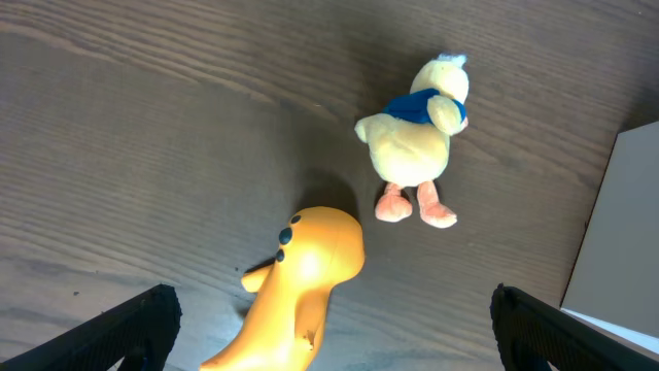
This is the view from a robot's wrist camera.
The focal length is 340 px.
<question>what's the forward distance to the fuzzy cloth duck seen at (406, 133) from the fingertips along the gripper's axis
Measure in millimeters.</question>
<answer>176 mm.</answer>
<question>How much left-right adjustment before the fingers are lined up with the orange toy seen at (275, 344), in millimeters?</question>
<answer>Left by 37 mm.</answer>
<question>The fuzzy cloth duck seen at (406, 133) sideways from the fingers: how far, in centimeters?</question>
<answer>Right by 5.7 cm.</answer>
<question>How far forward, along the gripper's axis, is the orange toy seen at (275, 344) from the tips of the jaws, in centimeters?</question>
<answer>8.1 cm.</answer>
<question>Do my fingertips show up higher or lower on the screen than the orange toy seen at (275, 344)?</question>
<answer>Higher.</answer>
